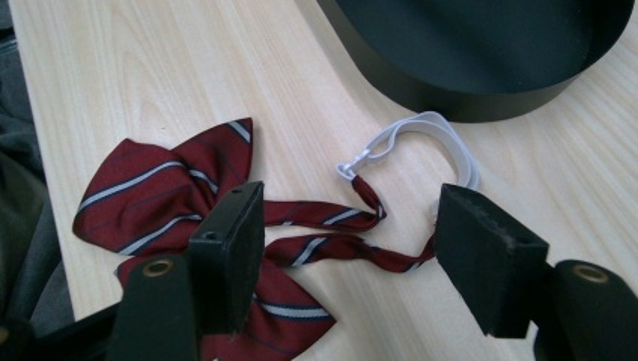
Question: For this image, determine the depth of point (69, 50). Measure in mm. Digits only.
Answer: 224

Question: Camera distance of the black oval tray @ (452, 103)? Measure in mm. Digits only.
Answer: 173

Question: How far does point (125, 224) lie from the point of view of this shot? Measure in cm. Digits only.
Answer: 16.5

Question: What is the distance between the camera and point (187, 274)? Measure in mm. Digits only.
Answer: 65

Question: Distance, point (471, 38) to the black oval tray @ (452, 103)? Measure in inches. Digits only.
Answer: 2.4

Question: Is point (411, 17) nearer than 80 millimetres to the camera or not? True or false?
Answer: False

